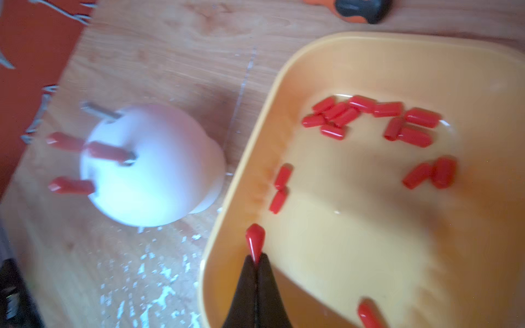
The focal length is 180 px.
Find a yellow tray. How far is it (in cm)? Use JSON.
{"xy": [423, 248], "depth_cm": 14.6}
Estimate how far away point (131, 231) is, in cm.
28.1
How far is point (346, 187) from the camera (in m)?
0.181
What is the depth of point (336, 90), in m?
0.196
